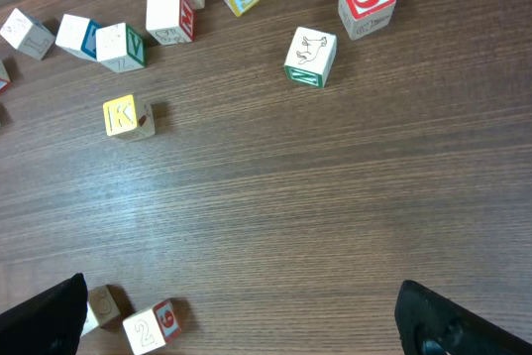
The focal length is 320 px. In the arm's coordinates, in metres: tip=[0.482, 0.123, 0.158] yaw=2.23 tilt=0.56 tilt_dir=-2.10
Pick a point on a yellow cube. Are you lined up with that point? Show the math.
Yellow cube: pixel (129, 120)
Spot straight below the gripper: (290, 239)
Offset right in the image ≈ -0.129 m
Offset up in the image ≈ 0.096 m
Image right, in the arm's axes = (cos(yaw), sin(yaw)) = (cos(2.23), sin(2.23)) = (-0.612, 0.790)
Image up, in the arm's axes = (-sin(yaw), cos(yaw)) = (-0.790, -0.612)
Move = offset right × image right + offset up × image up = -0.129 × (-0.612, 0.790) + 0.096 × (-0.790, -0.612) = (0.003, -0.161) m
Target = tip + move = (0.482, 0.123) + (0.003, -0.161) = (0.485, -0.038) m
Length of the move = √(0.003² + (-0.161)²) = 0.161 m
Lined up (within 0.02 m)? 0.161 ≥ 0.02, so no
